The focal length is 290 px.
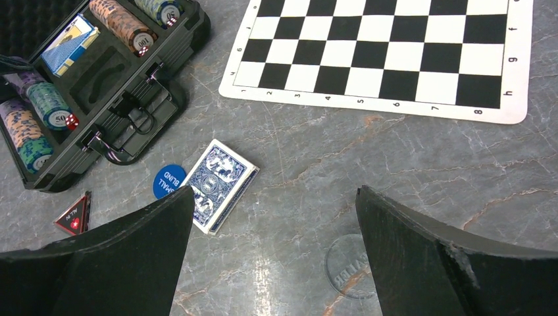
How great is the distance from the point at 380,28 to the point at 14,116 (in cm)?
50.5

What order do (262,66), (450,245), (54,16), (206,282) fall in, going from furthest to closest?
(54,16) > (262,66) > (206,282) > (450,245)

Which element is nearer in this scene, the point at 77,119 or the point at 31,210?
the point at 77,119

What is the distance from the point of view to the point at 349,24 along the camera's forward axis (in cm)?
34.9

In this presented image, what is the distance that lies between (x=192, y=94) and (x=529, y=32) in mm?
388

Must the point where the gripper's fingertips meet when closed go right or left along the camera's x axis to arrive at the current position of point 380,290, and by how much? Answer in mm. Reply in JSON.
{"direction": "right", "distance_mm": 43}

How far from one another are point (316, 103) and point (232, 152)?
0.112m

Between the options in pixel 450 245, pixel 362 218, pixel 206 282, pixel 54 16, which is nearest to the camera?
pixel 450 245

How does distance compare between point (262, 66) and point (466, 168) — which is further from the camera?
point (262, 66)

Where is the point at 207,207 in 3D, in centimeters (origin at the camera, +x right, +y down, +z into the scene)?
(-7.7, 5.3, 31.1)

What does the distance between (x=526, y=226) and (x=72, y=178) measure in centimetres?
52.1

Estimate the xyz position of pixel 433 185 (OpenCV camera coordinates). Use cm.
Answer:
(14.7, 2.5, 26.5)

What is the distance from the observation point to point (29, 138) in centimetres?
37.5

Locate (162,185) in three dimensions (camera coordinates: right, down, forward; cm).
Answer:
(-14.6, 3.4, 35.8)

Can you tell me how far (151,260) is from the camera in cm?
9.7

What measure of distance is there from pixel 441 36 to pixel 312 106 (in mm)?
159

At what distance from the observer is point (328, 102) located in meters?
0.325

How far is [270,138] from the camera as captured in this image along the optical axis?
0.335m

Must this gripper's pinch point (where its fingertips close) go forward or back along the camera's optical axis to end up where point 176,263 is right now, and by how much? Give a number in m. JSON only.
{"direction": "back", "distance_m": 0.028}

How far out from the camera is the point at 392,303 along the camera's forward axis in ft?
0.339

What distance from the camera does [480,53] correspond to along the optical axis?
0.289m

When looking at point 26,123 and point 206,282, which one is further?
point 26,123

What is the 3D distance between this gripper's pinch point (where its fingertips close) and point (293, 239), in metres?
0.157

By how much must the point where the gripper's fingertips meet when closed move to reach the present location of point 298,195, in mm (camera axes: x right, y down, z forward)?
(24, 22, 154)

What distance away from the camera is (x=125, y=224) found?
91 millimetres

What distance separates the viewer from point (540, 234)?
0.230 m

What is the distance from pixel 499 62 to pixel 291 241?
274mm
